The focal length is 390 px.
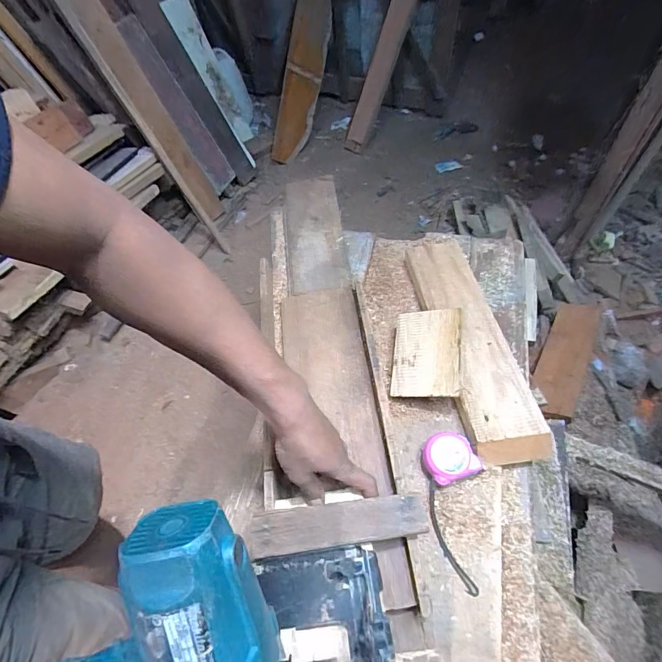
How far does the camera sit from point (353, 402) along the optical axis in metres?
0.547

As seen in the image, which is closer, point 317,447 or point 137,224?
point 137,224

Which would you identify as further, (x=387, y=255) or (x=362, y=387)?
(x=387, y=255)

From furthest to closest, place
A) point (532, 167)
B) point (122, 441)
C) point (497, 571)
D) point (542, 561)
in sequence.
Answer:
point (532, 167) > point (122, 441) > point (542, 561) > point (497, 571)

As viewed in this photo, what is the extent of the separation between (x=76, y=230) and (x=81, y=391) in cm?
135.6

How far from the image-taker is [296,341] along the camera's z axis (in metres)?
0.636

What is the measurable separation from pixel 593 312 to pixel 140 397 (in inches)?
58.78

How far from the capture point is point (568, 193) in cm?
165.0

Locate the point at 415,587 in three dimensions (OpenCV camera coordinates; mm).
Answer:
(87, 265, 405)

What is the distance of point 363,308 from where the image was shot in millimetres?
603

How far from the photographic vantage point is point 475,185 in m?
1.819

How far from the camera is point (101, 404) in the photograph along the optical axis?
1360mm

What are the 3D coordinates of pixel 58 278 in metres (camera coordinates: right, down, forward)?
(-0.868, -0.168, 1.250)

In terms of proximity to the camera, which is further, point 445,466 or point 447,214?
point 447,214

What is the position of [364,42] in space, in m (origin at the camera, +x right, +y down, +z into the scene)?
(0.191, -1.641, 2.228)

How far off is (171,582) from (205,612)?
0.034 m

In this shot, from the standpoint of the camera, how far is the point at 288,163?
202.3 cm

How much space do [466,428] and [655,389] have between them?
1223 millimetres

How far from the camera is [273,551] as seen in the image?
0.420 meters

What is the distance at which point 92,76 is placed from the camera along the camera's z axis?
140.9cm

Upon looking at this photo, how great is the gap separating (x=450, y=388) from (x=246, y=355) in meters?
0.335

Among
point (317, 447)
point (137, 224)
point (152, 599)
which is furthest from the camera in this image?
point (317, 447)

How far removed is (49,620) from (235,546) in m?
0.401
